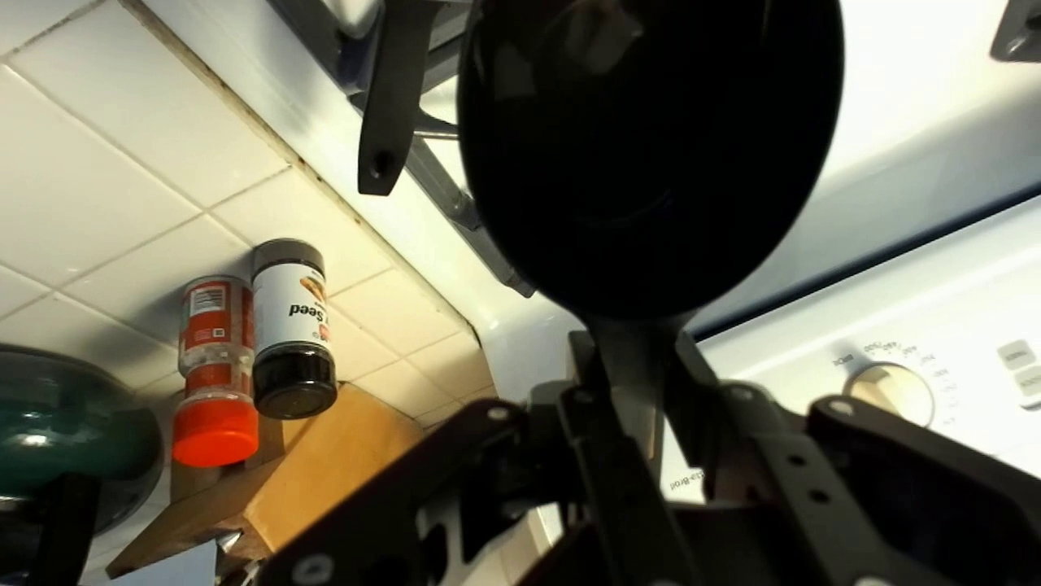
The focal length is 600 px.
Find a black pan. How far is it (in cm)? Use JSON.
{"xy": [648, 108], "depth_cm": 16.2}
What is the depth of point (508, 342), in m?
0.513
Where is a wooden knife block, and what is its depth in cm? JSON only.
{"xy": [262, 497], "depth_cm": 35.1}
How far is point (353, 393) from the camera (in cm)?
50.6
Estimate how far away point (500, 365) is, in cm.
50.0
